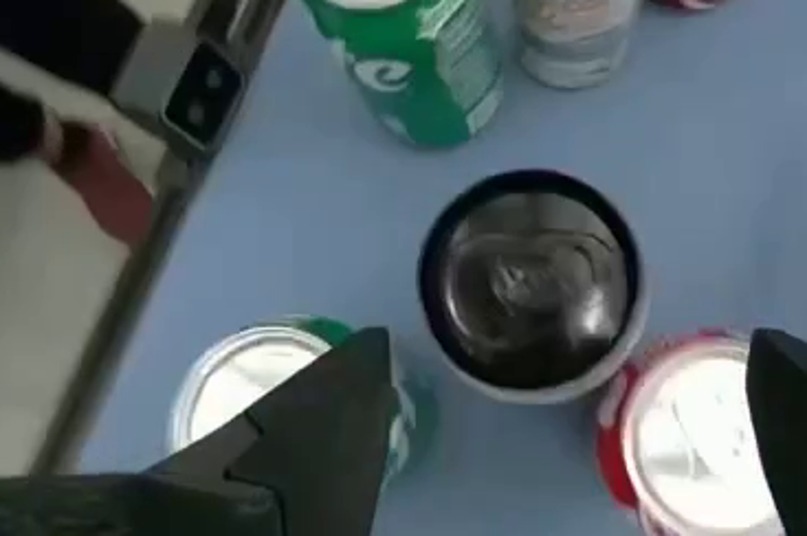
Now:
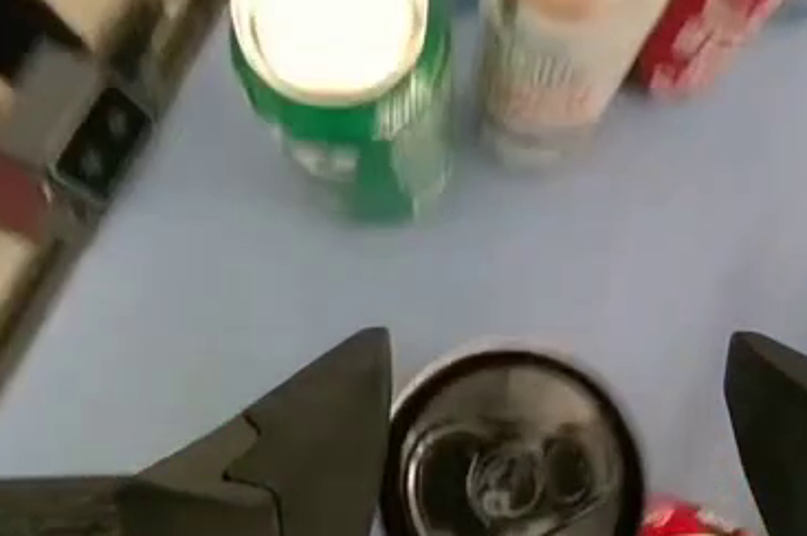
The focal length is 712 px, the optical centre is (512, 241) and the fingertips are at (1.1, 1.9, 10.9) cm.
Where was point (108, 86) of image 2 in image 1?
[202, 43]
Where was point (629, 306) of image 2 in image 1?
[678, 205]
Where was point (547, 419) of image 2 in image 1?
[557, 227]
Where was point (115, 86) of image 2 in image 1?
[208, 44]
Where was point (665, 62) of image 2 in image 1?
out of view
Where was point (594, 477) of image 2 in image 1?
[601, 270]
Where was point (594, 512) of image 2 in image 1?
[602, 303]
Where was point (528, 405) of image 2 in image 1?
[543, 216]
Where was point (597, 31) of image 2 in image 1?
out of view
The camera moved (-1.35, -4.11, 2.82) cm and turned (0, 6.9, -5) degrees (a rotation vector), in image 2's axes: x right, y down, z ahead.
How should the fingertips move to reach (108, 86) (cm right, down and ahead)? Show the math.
Match in image 1: (202, 43)
Lens distortion: small
Without the rotation = (202, 43) rotated by (0, -6.9, 5) degrees = (114, -1)
Disparity in y = -1 - 86 = -87 px
Pixels from centre = -1 - 241 = -242 px
Depth = (focal length · move down - pixels from centre · move ahead) / disparity = (712 · (-4.11) - (-242) · 2.82) / (-87) = (-2926.32 - (-682.44)) / (-87) = -2243.88 / (-87) = 25.8 cm
Right of the camera = (x - centre x) · depth / focal length = (108 - 512) · 25.8 / 712 = -14.6 cm
Down from the camera = (y - centre y) · depth / focal length = (86 - 241) · 25.8 / 712 = -5.6 cm
Offset = (right, down, depth) - fingertips = (-14.6, -5.6, 25.8) - (1.1, 1.9, 10.9) = (-15.7, -7.5, 14.9) cm
If I closed now, would that point be between the fingertips? no
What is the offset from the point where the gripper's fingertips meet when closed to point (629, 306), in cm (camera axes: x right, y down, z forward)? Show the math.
Match in image 1: (678, 205)
Lens distortion: small
Without the rotation = (678, 205) rotated by (0, -6.9, 5) degrees = (592, 216)
Disparity in y = 216 - 306 = -90 px
Pixels from centre = 216 - 241 = -25 px
Depth = (focal length · move down - pixels from centre · move ahead) / disparity = (712 · (-4.11) - (-25) · 2.82) / (-90) = (-2926.32 - (-70.5)) / (-90) = -2855.82 / (-90) = 31.7 cm
Right of the camera = (x - centre x) · depth / focal length = (629 - 512) · 31.7 / 712 = 5.2 cm
Down from the camera = (y - centre y) · depth / focal length = (306 - 241) · 31.7 / 712 = 2.9 cm
Offset = (right, down, depth) - fingertips = (5.2, 2.9, 31.7) - (1.1, 1.9, 10.9) = (4.1, 1.0, 20.8) cm
If I closed now, would that point be between the fingertips? no
